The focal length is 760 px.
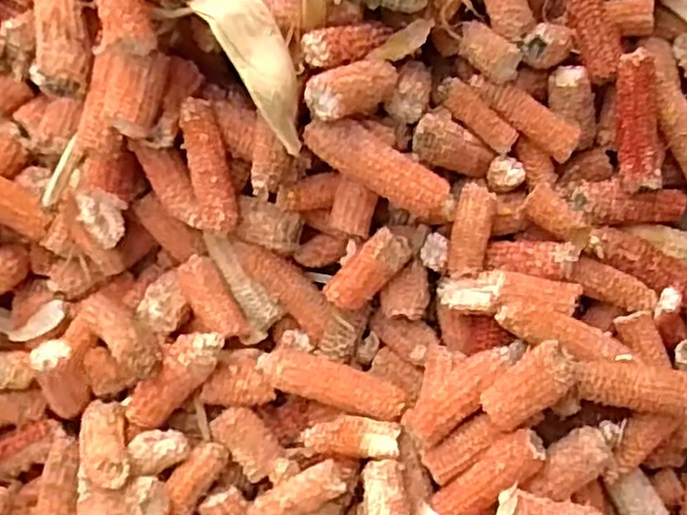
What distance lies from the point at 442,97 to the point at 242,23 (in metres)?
0.159

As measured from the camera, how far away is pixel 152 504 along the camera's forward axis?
20.65 inches

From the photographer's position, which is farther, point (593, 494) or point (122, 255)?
point (122, 255)

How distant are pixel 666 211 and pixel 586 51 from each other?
0.133m

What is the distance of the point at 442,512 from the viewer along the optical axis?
50.5 cm

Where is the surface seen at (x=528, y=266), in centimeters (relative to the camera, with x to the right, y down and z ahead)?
(12.9, 0.6, 52.0)

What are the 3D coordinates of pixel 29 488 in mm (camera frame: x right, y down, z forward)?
(-232, 174, 612)

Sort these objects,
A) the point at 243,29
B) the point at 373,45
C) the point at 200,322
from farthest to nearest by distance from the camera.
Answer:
1. the point at 200,322
2. the point at 373,45
3. the point at 243,29

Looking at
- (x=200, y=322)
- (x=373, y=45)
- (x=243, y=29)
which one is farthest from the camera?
(x=200, y=322)

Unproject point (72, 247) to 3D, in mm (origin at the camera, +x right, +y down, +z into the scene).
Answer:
(-201, -7, 613)

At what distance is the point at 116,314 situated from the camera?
1.906 ft

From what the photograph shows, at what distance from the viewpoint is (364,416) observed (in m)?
0.536

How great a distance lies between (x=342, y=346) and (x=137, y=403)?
15.2cm

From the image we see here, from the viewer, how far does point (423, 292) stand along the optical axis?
550mm

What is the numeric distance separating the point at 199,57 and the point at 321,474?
305mm

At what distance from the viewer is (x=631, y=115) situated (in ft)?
1.708

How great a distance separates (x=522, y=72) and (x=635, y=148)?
0.331 feet

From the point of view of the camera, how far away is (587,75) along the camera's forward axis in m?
0.541

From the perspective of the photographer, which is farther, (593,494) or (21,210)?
(21,210)

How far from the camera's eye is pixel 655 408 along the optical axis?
1.528ft

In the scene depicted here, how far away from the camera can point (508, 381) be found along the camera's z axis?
47.9 centimetres

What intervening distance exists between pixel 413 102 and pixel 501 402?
217mm

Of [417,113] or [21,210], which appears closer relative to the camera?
[417,113]
